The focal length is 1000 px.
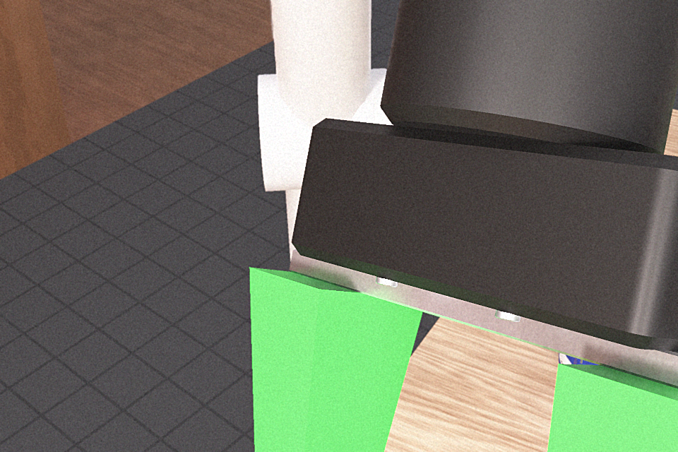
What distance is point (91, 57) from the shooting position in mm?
2567

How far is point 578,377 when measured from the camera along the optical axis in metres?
0.173

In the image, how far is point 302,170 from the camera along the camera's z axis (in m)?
0.468

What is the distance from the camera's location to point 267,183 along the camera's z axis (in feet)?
1.554

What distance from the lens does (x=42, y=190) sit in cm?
70.9

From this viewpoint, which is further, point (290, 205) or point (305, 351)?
point (290, 205)

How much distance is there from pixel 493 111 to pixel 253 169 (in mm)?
548

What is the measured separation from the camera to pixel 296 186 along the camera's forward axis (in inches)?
18.89

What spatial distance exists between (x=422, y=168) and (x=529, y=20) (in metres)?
0.039

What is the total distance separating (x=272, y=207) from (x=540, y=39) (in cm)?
51.1

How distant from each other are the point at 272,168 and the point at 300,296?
0.782 ft

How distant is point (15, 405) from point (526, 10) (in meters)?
0.442

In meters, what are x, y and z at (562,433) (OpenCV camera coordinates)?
(0.039, 0.036, 0.176)

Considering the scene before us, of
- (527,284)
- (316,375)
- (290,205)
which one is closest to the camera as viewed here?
(527,284)

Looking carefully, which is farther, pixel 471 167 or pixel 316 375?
pixel 316 375

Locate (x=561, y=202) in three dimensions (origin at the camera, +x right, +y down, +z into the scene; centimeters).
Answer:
(4.0, -0.4, 18.0)

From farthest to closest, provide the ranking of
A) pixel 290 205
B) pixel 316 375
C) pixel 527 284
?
pixel 290 205 → pixel 316 375 → pixel 527 284

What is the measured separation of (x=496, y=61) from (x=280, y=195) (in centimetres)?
51.8

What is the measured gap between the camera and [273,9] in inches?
16.86

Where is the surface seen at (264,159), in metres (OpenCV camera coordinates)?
(-0.034, -0.031, 0.462)

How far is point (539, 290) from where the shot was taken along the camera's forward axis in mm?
181

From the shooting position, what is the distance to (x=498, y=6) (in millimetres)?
184
